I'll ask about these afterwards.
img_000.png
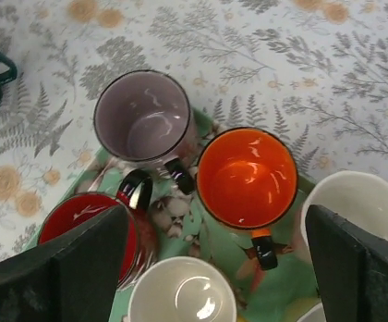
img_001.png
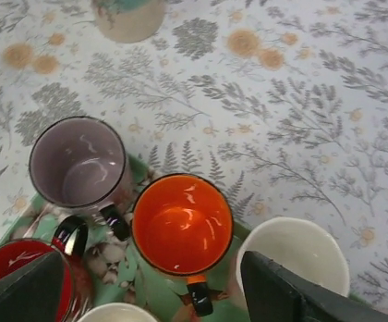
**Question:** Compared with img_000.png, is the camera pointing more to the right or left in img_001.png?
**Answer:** right

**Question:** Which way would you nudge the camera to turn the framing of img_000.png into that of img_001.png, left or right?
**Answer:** right

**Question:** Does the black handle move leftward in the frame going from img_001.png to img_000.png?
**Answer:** no

